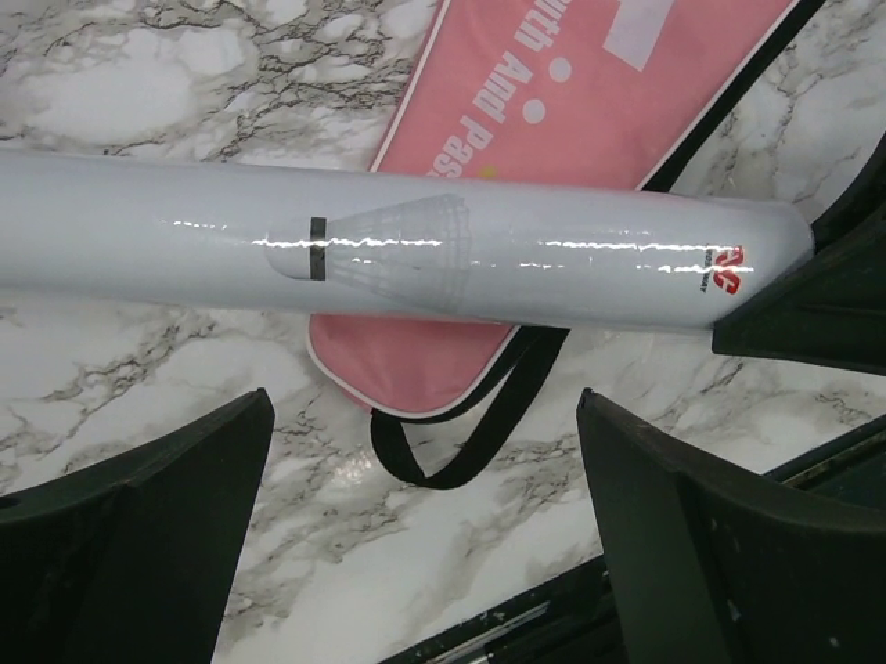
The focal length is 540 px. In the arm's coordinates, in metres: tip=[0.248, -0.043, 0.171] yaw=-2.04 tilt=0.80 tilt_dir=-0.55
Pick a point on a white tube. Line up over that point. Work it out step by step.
White tube: pixel (229, 235)
Spot straight below the gripper: (414, 354)
Gap right in the image ≈ -0.074 m
Gap up in the image ≈ 0.055 m
Image right, in the arm's axes = (cos(yaw), sin(yaw)) = (cos(-2.04), sin(-2.04)) = (-0.452, -0.892)
Image up, in the arm's axes = (-sin(yaw), cos(yaw)) = (0.892, -0.452)
Move = gap right × image right + gap up × image up = -0.074 × (-0.452, -0.892) + 0.055 × (0.892, -0.452) = (0.083, 0.041) m
Target = tip + move = (0.248, -0.043) + (0.083, 0.041) = (0.331, -0.002) m
Length of the move = √(0.083² + 0.041²) = 0.093 m
Lined up before the move (within 0.02 m)? 0.093 ≥ 0.02, so no
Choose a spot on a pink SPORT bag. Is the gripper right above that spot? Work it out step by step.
Pink SPORT bag: pixel (604, 93)
Spot straight below the gripper: (414, 354)
Gap right in the image ≈ 0.098 m
Gap up in the image ≈ 0.136 m
Image right, in the arm's axes = (cos(yaw), sin(yaw)) = (cos(-2.04), sin(-2.04)) = (-0.452, -0.892)
Image up, in the arm's axes = (-sin(yaw), cos(yaw)) = (0.892, -0.452)
Move = gap right × image right + gap up × image up = 0.098 × (-0.452, -0.892) + 0.136 × (0.892, -0.452) = (0.077, -0.149) m
Target = tip + move = (0.248, -0.043) + (0.077, -0.149) = (0.325, -0.192) m
Length of the move = √(0.077² + (-0.149)²) = 0.168 m
Lined up (within 0.02 m)? 0.168 ≥ 0.02, so no
